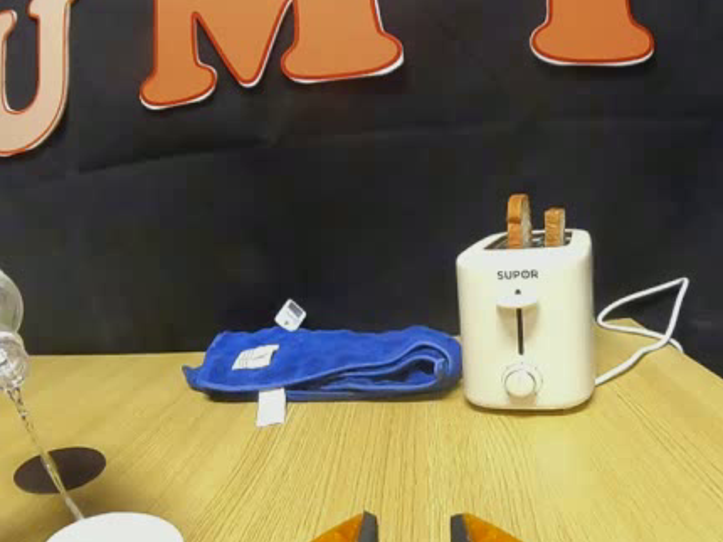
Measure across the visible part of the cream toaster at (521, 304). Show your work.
Physical size ≈ 12.1 cm
Opposite edges: (458, 307), (592, 301)
Apparent size = √((592 − 458)² + (307 − 301)²) = 134 px
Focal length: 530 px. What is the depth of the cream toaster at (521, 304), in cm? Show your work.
Depth = focal length × physical size / apparent size = 530 × 12.1 / 134 = 47.9 cm
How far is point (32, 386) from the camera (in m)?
0.65
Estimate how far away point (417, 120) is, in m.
0.62
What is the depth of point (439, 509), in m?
0.34
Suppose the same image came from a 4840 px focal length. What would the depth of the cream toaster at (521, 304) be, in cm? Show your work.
Depth = focal length × physical size / apparent size = 4840 × 12.1 / 134 = 437.0 cm
